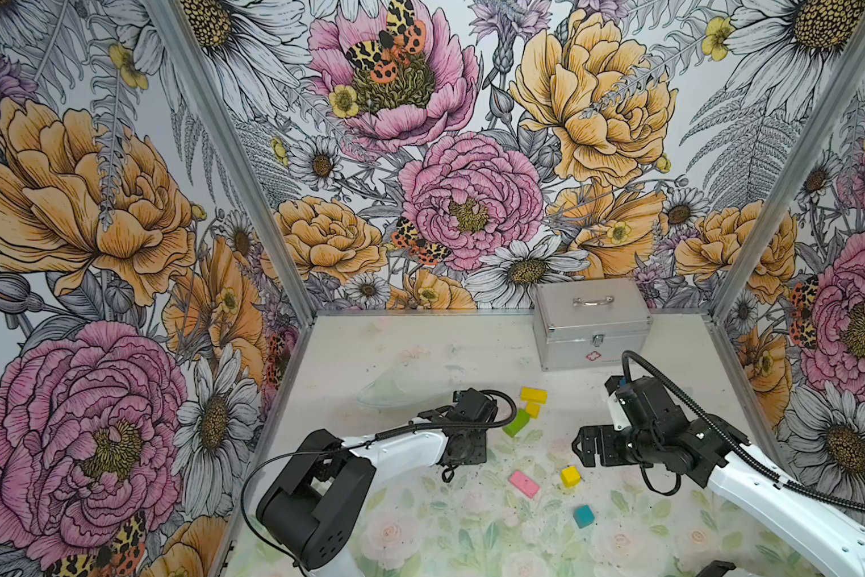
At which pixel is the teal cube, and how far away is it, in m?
(584, 515), 0.863 m
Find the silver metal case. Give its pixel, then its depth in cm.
(589, 323), 101.7 cm
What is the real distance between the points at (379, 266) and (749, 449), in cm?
95.8
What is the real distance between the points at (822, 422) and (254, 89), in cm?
131.2
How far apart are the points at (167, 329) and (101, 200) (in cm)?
21.7
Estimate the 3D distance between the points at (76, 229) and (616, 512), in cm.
99.2
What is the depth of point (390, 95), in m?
0.846
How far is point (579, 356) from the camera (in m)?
1.074
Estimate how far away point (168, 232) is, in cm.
74.8
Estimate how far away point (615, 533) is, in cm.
85.3
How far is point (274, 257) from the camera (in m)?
1.083
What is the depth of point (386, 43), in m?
0.778
